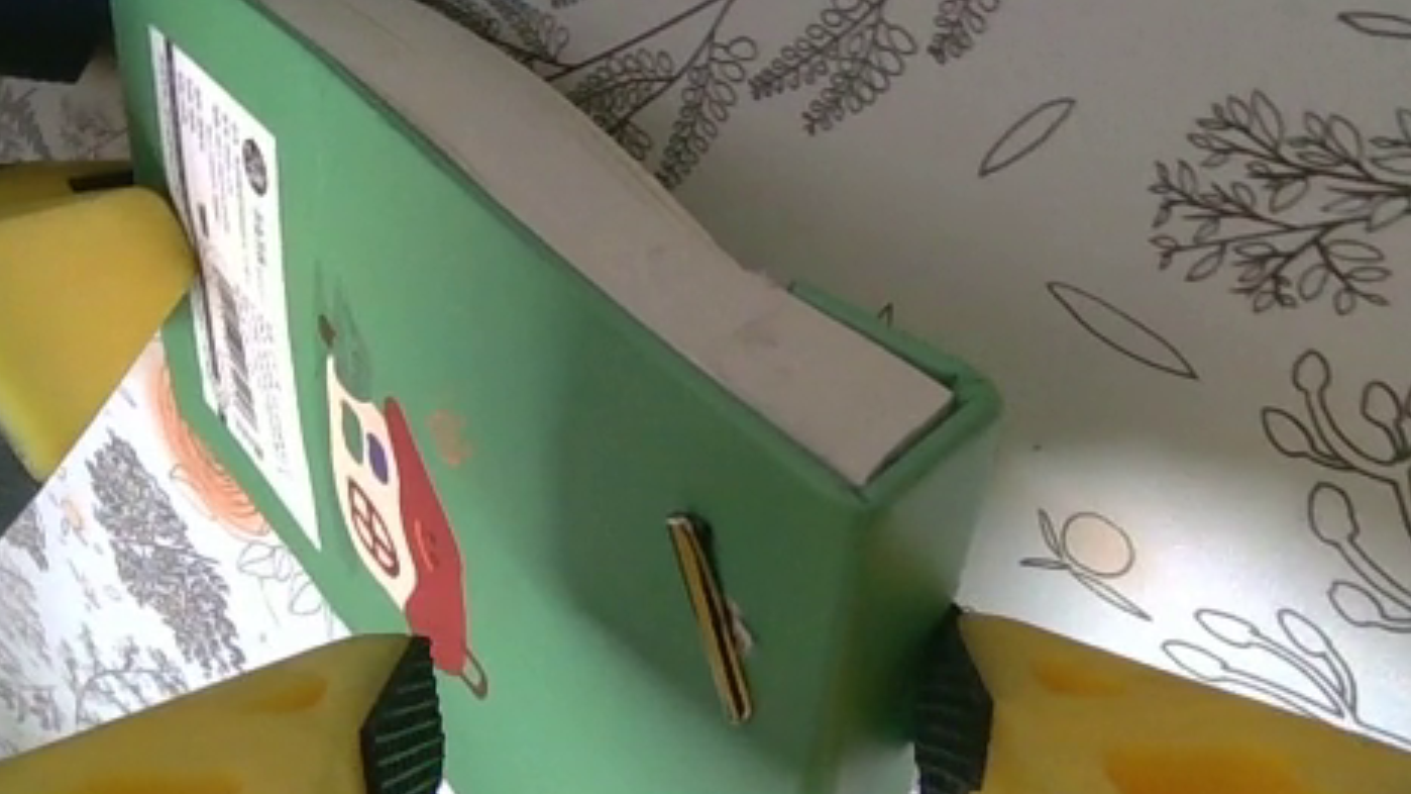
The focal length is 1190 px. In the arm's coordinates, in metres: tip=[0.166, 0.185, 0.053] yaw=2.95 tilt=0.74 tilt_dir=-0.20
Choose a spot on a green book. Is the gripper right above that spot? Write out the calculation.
Green book: at (549, 416)
Going straight down, the gripper lands at: (670, 679)
Error right in the picture ≈ -0.015 m
Error up in the picture ≈ 0.016 m
Picture right, in the arm's axes = (cos(yaw), sin(yaw)) = (cos(2.95), sin(2.95)) = (-0.982, 0.190)
Picture up, in the arm's axes = (-sin(yaw), cos(yaw)) = (-0.190, -0.982)
Move = error right × picture right + error up × picture up = -0.015 × (-0.982, 0.190) + 0.016 × (-0.190, -0.982) = (0.012, -0.019) m
Target = tip + move = (0.166, 0.185) + (0.012, -0.019) = (0.178, 0.166) m
Length of the move = √(0.012² + (-0.019)²) = 0.022 m
Lined up (within 0.02 m)? 0.022 ≥ 0.02, so no
